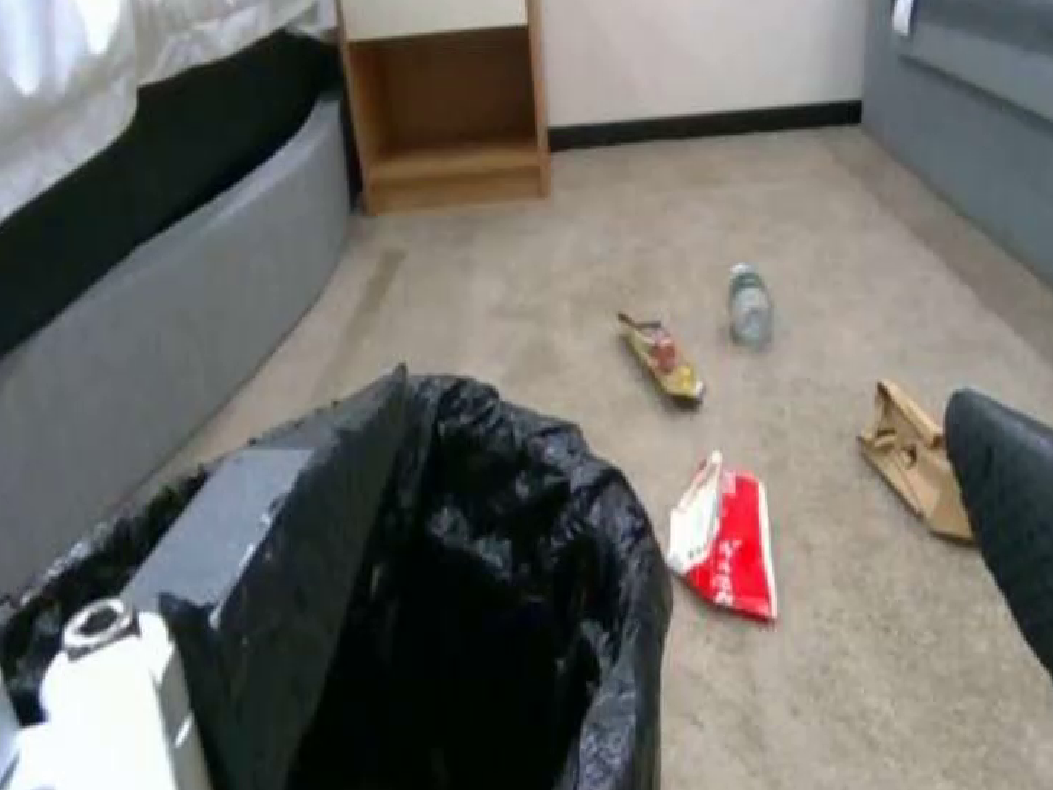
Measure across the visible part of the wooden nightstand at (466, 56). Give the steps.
True span ≈ 45.2 cm
Edges: (344, 67), (539, 50)
Span in the image = sqrt((539 - 344)^2 + (67 - 50)^2) = 196 px
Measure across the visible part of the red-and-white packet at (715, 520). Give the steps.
True span ≈ 14.5 cm
Edges: (709, 457), (725, 608)
Span in the image = sqrt((725 - 709)^2 + (608 - 457)^2) = 152 px
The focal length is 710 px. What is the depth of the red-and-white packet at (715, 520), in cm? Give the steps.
Distance = focal length * true span / span in the image = 710 * 14.5 / 152 = 67.7 cm
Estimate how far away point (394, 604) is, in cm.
36.1
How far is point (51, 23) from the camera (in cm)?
62.9
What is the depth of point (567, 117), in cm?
181.2
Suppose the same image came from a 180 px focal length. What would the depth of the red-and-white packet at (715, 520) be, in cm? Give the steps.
Distance = focal length * true span / span in the image = 180 * 14.5 / 152 = 17.2 cm
